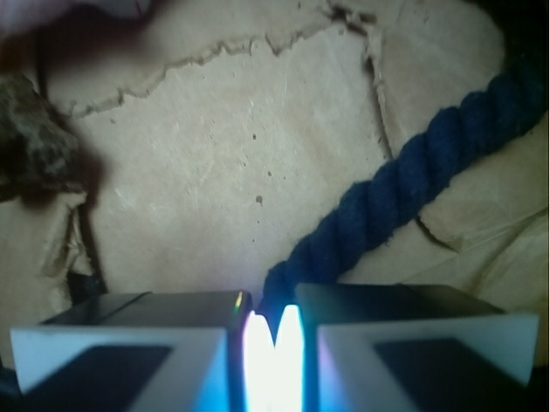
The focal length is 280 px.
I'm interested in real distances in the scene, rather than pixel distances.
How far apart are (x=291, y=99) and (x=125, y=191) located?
0.06 metres

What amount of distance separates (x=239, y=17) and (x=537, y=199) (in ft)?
0.37

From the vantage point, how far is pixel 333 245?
0.08 m

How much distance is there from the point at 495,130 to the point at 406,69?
0.03 m

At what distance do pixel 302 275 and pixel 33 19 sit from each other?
0.10 metres

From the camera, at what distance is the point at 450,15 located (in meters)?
0.09

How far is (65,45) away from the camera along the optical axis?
0.290ft

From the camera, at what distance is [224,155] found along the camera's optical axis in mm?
89

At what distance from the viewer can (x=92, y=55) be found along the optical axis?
0.09 metres

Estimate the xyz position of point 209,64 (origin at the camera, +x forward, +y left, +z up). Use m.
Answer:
(0.089, 0.017, 0.047)

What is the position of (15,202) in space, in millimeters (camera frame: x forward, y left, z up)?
(86, 80, 2)

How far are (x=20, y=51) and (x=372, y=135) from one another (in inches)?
4.68

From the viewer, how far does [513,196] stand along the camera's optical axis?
84mm

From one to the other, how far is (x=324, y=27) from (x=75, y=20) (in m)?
0.08

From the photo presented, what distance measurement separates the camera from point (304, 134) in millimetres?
89

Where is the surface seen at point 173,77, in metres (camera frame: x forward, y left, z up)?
(0.089, 0.028, 0.042)

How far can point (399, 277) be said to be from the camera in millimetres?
85

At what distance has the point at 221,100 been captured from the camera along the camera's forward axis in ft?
0.29
